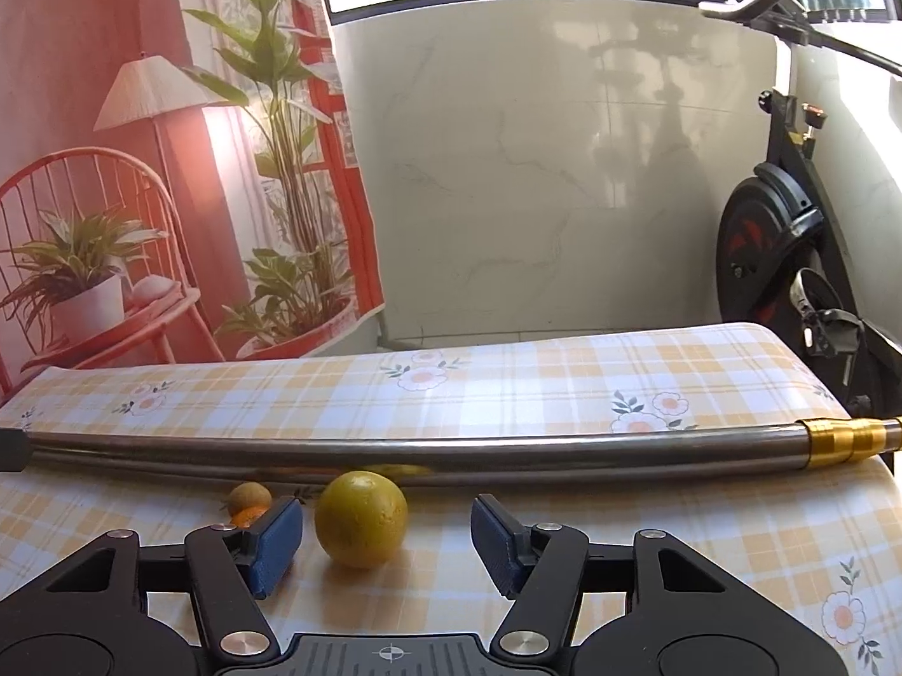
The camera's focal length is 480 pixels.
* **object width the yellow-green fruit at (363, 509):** 4.3 cm
